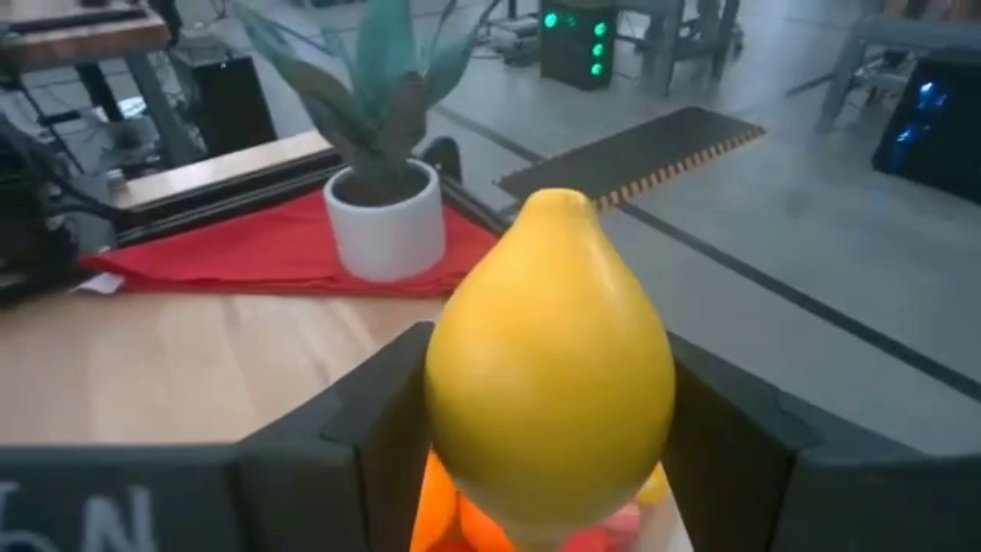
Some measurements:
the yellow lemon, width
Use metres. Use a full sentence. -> A gripper closing on the yellow lemon needs an opening of about 0.042 m.
